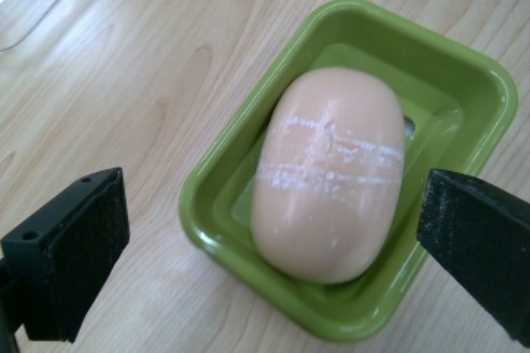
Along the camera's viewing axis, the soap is 0.122 metres out.
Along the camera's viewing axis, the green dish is 0.123 metres out.
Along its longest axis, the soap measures 0.090 metres.
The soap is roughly 0.056 metres across.
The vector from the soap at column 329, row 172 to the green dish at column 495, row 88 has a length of 0.073 metres.
